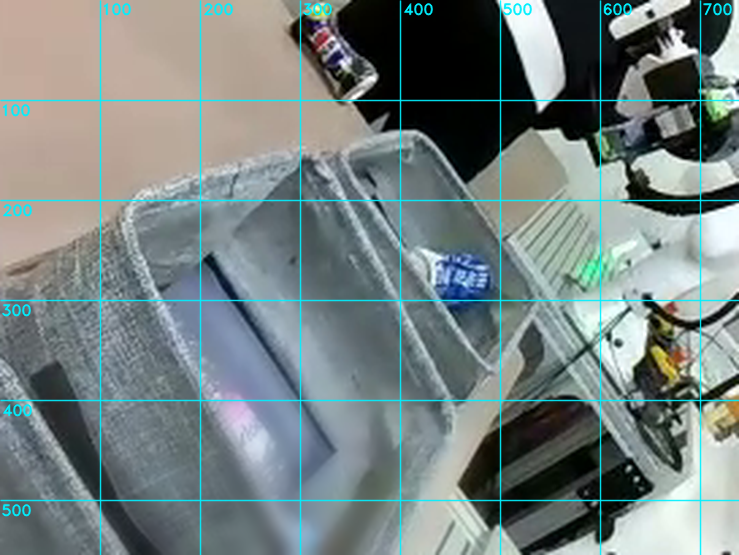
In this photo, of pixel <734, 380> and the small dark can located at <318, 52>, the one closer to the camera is the small dark can located at <318, 52>.
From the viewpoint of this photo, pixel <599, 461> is 210.4 cm away.
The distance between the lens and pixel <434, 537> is 100.6 cm.
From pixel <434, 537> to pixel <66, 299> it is 67.9 cm.
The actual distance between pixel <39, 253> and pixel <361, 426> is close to 25.5 cm.
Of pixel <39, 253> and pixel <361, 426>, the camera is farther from pixel <361, 426>.
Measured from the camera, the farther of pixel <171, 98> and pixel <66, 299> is pixel <171, 98>.
